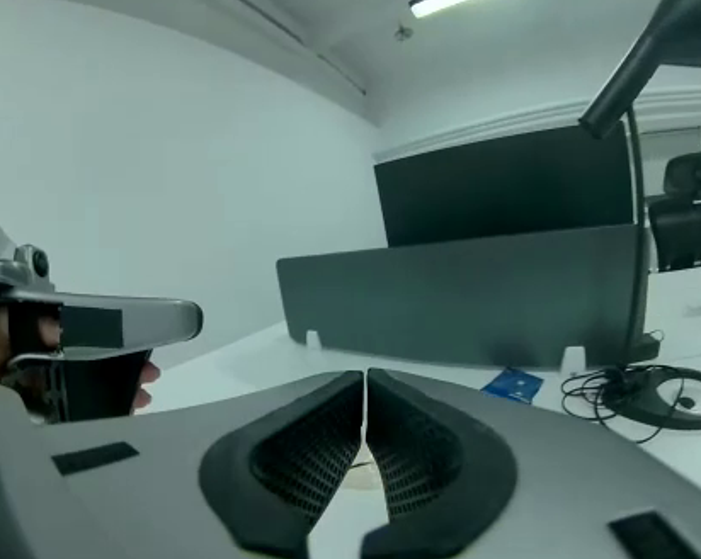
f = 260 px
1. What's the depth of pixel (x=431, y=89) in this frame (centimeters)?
Roughly 267.6 centimeters from the viewpoint.
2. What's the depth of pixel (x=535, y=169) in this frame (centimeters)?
Roughly 43.9 centimeters from the viewpoint.
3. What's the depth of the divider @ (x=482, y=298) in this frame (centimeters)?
Roughly 42.2 centimeters from the viewpoint.
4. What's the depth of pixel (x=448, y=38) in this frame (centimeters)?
Roughly 225.5 centimeters from the viewpoint.
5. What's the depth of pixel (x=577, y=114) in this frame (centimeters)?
Roughly 173.2 centimeters from the viewpoint.
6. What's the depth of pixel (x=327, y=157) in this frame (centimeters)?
Roughly 233.4 centimeters from the viewpoint.
